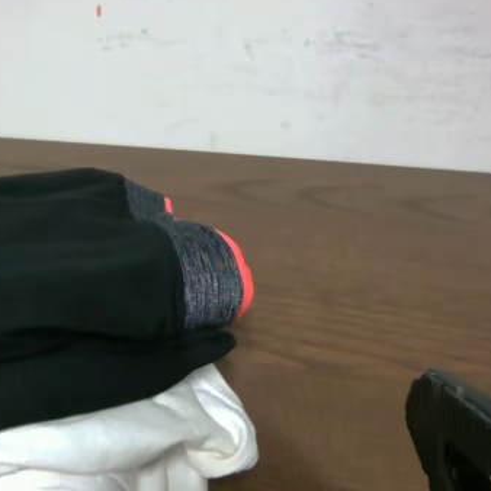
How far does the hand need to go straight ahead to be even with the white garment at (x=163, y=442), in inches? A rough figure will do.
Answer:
3 inches
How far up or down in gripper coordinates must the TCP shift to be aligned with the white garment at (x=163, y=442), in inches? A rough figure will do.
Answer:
4 inches down
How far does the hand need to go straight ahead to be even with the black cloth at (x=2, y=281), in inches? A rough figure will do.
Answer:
4 inches
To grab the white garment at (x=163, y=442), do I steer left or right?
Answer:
left
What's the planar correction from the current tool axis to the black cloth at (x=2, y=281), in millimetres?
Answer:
82 millimetres left, 38 millimetres down
